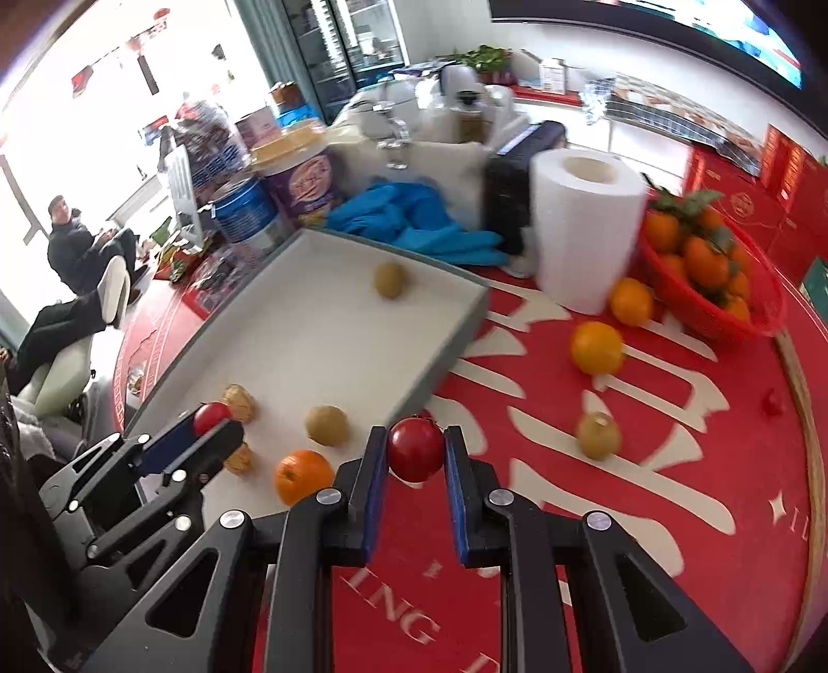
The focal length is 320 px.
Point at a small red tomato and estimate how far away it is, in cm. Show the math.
Location: (415, 440)
Edges: (416, 417), (416, 482)
Span in the image = 482 - 417 = 65 px
True span ≈ 2.4 cm
Distance = focal length * true span / span in the image = 320 * 2.4 / 65 = 11.8 cm
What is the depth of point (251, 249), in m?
0.27
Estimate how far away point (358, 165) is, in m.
0.27
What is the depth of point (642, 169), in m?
0.97
